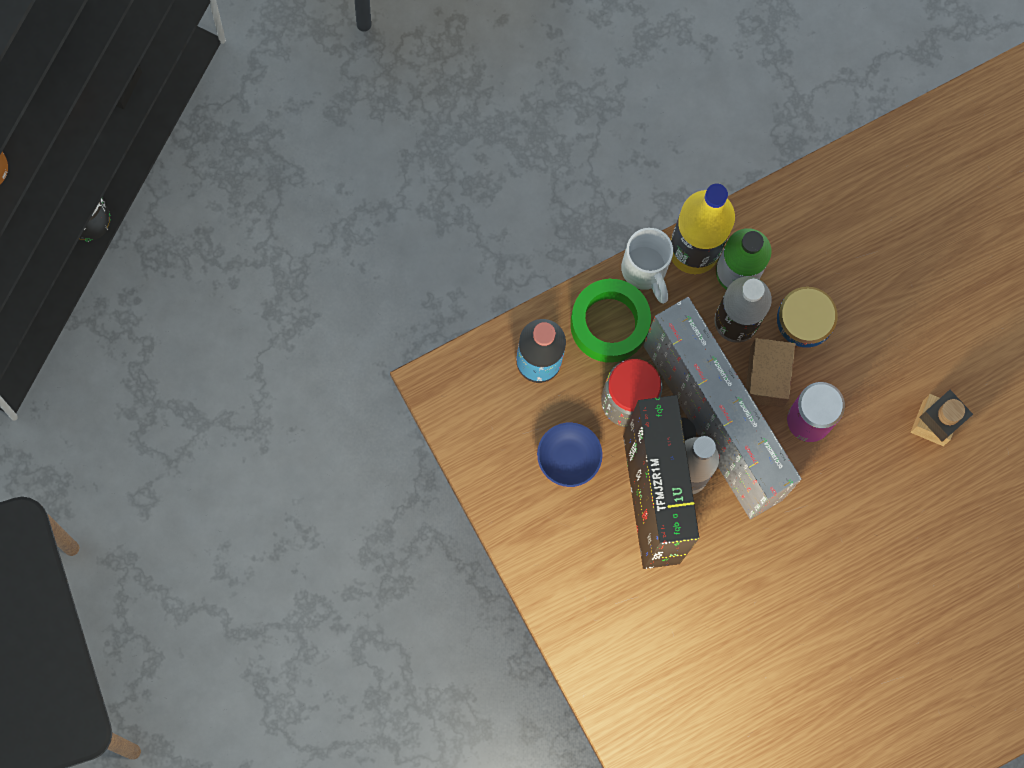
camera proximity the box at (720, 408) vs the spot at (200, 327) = the box at (720, 408)
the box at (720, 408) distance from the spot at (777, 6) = 1.52 metres
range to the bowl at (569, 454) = 3.67 metres
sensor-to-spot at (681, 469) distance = 3.39 metres
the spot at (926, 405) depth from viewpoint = 3.65 metres
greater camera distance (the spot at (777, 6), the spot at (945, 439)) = the spot at (777, 6)
